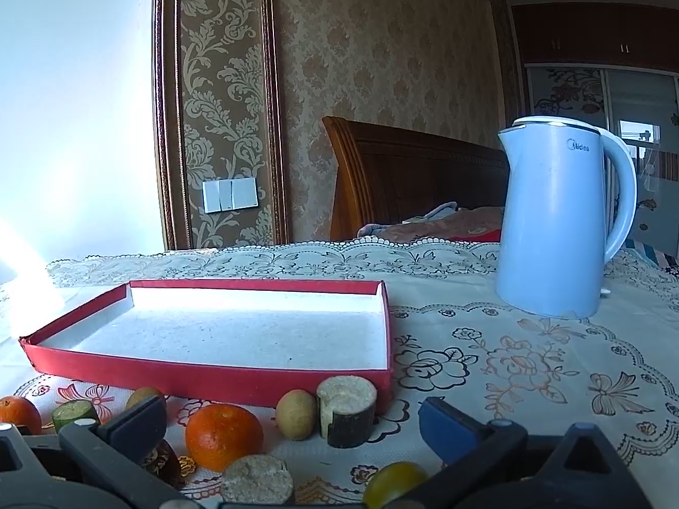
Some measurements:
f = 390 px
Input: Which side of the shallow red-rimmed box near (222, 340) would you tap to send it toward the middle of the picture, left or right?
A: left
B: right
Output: A
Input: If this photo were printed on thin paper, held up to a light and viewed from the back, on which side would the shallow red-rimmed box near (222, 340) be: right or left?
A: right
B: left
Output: A
